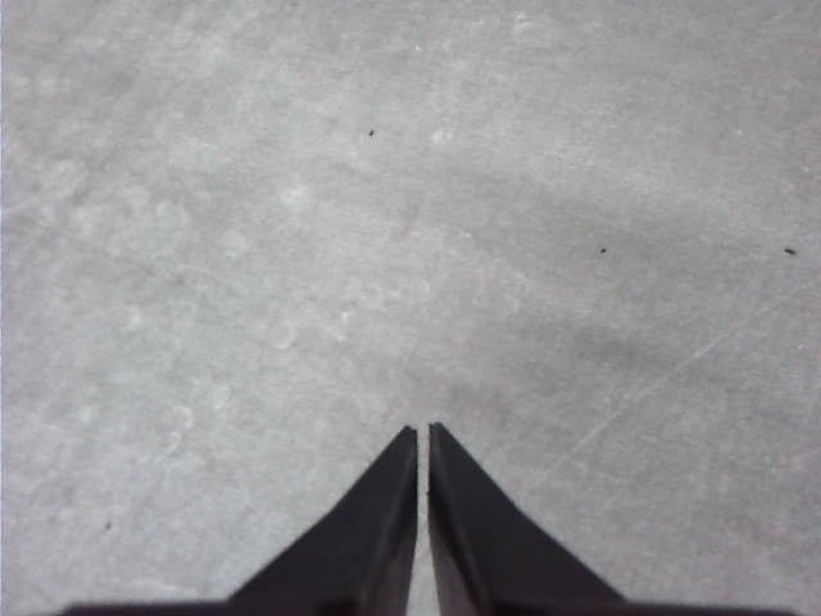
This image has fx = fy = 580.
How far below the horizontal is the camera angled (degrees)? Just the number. 69
